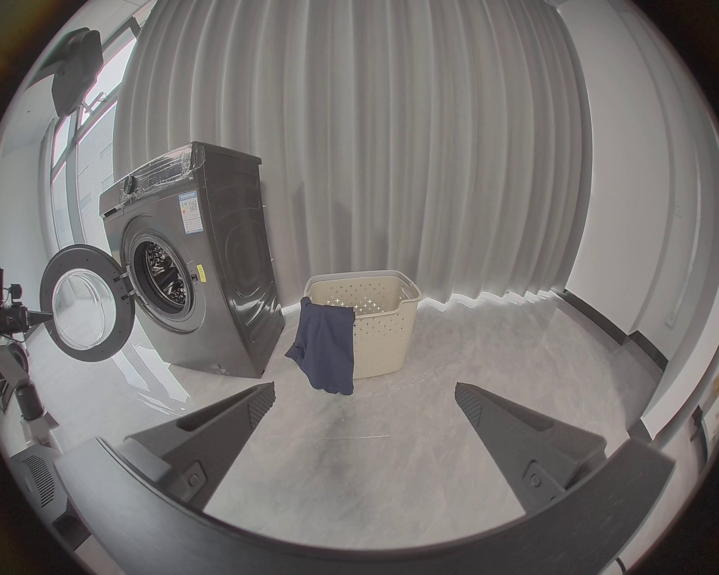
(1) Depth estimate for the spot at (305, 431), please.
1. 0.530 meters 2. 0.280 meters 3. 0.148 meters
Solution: 1
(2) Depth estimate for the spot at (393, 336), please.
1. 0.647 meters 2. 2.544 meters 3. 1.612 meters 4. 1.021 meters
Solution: 1
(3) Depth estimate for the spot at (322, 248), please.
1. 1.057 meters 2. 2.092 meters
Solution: 1
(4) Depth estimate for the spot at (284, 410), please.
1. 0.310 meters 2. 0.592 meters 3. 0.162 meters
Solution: 2
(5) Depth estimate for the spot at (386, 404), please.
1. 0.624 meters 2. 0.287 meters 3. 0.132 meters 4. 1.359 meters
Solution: 1
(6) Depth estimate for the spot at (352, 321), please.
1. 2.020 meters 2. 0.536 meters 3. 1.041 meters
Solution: 2
